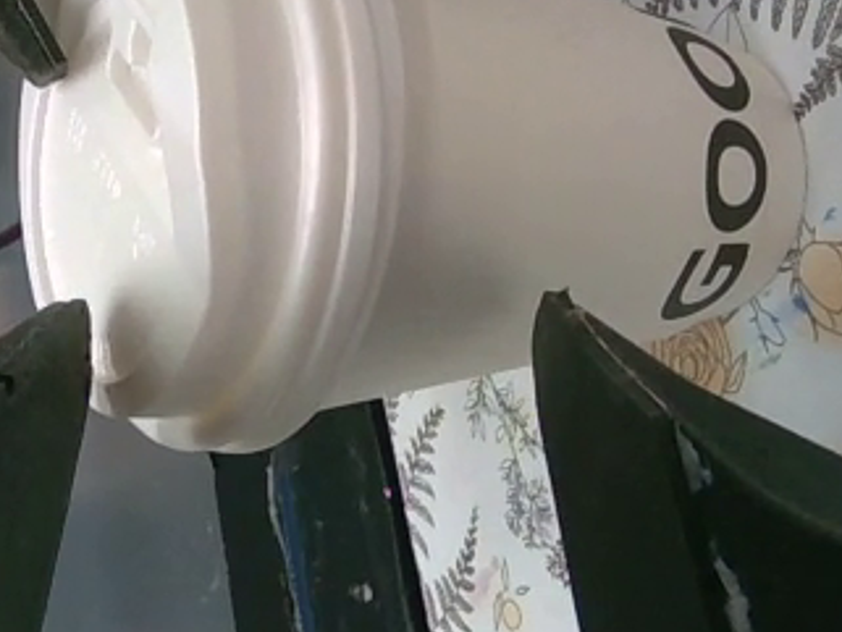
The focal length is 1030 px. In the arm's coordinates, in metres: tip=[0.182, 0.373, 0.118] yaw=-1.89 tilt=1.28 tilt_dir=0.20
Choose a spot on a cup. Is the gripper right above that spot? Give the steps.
Cup: at (323, 153)
Where the gripper would land: (311, 324)
Offset right in the picture: about 0.027 m
Offset up in the picture: about 0.020 m
Picture right, in the arm's axes = (cos(yaw), sin(yaw)) = (cos(-1.89), sin(-1.89)) = (-0.314, -0.949)
Picture up, in the arm's axes = (-sin(yaw), cos(yaw)) = (0.949, -0.314)
Move = offset right * picture right + offset up * picture up = 0.027 * (-0.314, -0.949) + 0.020 * (0.949, -0.314) = (0.011, -0.032) m
Goal = tip + move = (0.182, 0.373) + (0.011, -0.032) = (0.193, 0.341) m
Length of the move = sqrt(0.011^2 + (-0.032)^2) = 0.034 m
Lined up (within 0.02 m)? 0.034 >= 0.02, so no
